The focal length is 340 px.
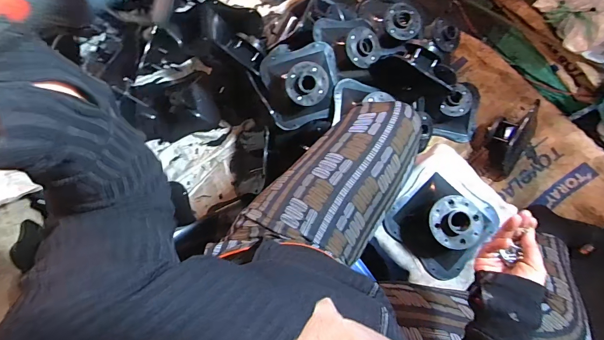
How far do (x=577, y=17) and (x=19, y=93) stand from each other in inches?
47.32

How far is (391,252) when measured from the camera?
0.698m

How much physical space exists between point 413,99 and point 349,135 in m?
0.480

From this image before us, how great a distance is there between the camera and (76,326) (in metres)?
0.182

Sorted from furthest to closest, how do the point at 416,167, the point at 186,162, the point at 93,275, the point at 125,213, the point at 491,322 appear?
the point at 186,162
the point at 416,167
the point at 491,322
the point at 125,213
the point at 93,275

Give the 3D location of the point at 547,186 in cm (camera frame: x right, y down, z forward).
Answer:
(75.2, 5.0, 103.3)

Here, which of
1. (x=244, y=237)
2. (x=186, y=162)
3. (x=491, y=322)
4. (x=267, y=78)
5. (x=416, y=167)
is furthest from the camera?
(x=186, y=162)

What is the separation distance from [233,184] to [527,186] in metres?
0.882

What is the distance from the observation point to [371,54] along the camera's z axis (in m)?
0.833

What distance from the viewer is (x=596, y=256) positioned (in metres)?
0.966

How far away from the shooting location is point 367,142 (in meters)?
0.590

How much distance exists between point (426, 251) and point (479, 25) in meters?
0.752

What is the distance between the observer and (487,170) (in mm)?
1002

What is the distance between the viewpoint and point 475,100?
103.7 cm

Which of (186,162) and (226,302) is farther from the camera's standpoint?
(186,162)

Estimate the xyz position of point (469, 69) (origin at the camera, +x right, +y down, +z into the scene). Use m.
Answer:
(0.521, -0.313, 1.052)

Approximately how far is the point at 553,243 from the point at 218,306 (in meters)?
0.892

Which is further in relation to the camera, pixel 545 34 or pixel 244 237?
pixel 545 34

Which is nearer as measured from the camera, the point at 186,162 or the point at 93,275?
the point at 93,275

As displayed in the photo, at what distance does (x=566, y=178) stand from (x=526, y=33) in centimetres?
46.3

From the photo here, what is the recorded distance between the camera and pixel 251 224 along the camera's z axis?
0.572 meters

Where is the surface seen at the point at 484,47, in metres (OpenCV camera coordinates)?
(0.559, -0.376, 1.035)

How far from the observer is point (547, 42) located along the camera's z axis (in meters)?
1.022
